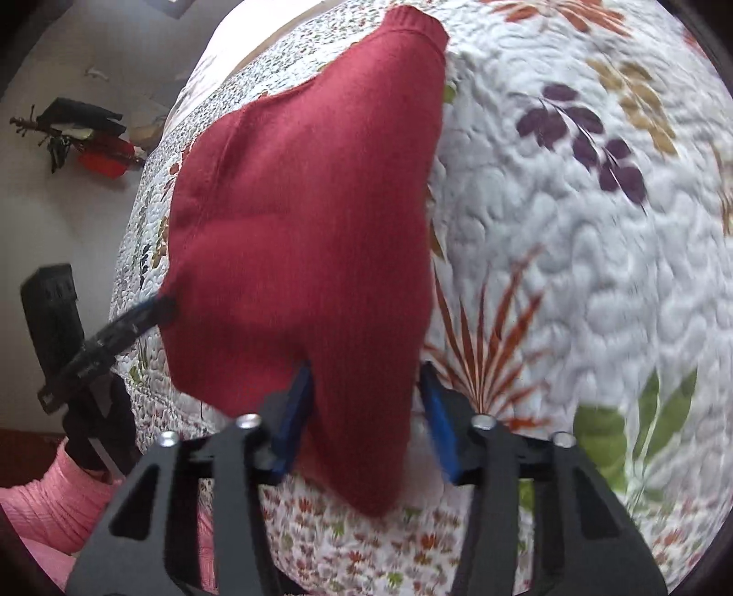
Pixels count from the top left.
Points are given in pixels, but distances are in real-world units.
<question>How far is the point at (398, 367) to the point at (433, 331)?</question>
<answer>1.9 in.</answer>
<question>How far from the camera would you say the point at (371, 298) is?</question>
<answer>3.9 in.</answer>
<question>Please report the distance between the lens and the point at (398, 367).</question>
<answer>4.1 in.</answer>
<question>Can you estimate how far the point at (564, 461) is from the point at (352, 463)?</question>
<answer>3.4 in.</answer>
<question>Kindly provide the distance between the point at (465, 151) and the point at (371, 298).</question>
<answer>4.6 in.</answer>
<question>Camera distance of the point at (440, 516)?</question>
<answer>5.2 in.</answer>
<question>Guess how far the point at (433, 331) is from the lens.</question>
<answer>5.8 in.</answer>
